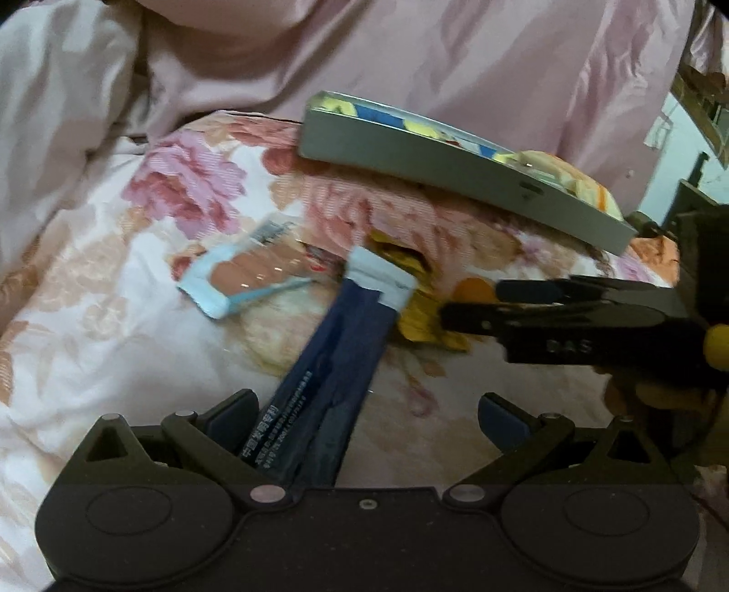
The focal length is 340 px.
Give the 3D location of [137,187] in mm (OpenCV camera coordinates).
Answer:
(-175, -96, 201)

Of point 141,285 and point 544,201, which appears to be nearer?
point 141,285

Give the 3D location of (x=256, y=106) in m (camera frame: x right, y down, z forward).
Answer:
(-0.139, -0.259, 0.352)

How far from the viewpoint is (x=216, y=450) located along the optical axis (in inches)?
2.82

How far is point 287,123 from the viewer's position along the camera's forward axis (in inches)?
11.43

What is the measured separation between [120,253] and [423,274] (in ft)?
0.69

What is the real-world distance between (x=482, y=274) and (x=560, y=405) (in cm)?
13.2

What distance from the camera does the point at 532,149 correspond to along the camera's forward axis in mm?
580

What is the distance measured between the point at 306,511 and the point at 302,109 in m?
0.50

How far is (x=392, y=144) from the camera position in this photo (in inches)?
8.30

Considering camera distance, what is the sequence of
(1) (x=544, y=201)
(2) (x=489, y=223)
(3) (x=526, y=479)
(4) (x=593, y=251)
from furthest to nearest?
(4) (x=593, y=251) → (2) (x=489, y=223) → (1) (x=544, y=201) → (3) (x=526, y=479)

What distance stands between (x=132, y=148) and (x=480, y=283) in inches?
13.69

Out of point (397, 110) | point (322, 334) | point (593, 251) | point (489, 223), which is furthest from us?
point (397, 110)

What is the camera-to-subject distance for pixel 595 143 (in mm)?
539

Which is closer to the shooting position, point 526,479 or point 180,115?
point 526,479

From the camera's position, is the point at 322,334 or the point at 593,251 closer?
the point at 322,334

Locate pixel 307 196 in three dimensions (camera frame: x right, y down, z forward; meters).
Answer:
(-0.046, -0.089, 0.245)

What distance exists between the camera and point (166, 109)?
24.9cm

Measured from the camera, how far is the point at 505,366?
0.22 metres

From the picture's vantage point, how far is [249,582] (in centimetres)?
3.6

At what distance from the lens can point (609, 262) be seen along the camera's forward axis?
1.038ft

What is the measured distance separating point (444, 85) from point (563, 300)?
1.416ft

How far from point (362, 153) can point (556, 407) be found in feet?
0.72
